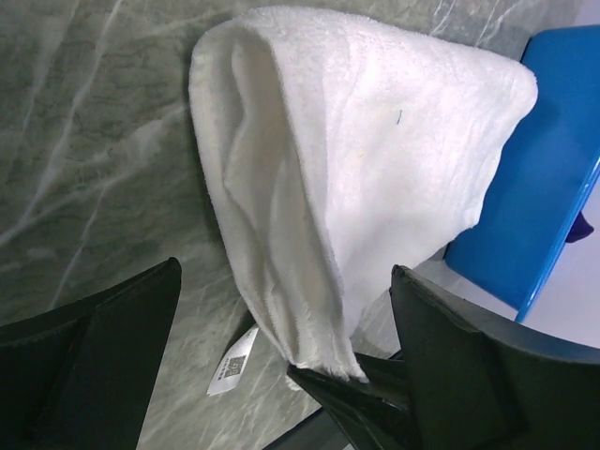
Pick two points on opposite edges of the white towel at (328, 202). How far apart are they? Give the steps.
Real span ≈ 17.1 cm
Endpoints: (285, 358), (379, 24)
Span in pixels = √((379 - 285)² + (358 - 24)²) = 347 px
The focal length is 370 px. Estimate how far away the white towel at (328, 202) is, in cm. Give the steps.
Distance from the camera = focal length × real span / span in pixels = 370 × 17.1 / 347 = 18.2 cm
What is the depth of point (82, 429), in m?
0.085
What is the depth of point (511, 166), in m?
0.471
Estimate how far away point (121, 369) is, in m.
0.102
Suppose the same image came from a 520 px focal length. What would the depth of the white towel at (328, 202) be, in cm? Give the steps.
Distance from the camera = focal length × real span / span in pixels = 520 × 17.1 / 347 = 25.6 cm
